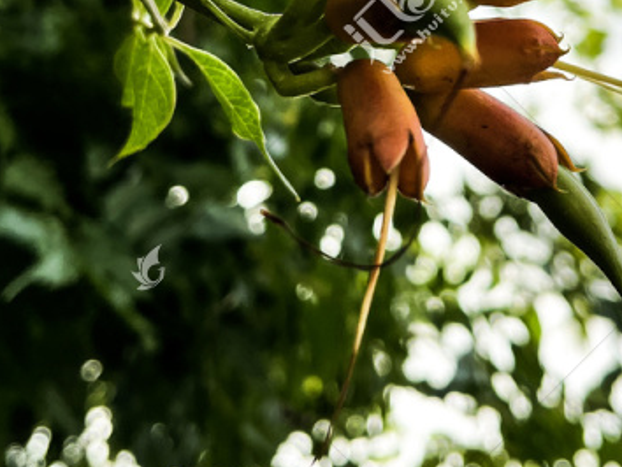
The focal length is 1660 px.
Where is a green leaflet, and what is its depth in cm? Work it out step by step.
Pixel: (234, 102)
Edges: (180, 41), (297, 195)
Span in the image = √((297 − 180)² + (195 − 41)²) = 193 px
Physical span ≈ 4.0 cm
Distance from the camera = focal length × physical span ÷ span in the image = 1660 × 4.0 ÷ 193 = 34.4 cm
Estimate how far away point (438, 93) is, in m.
0.292
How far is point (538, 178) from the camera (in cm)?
28.2
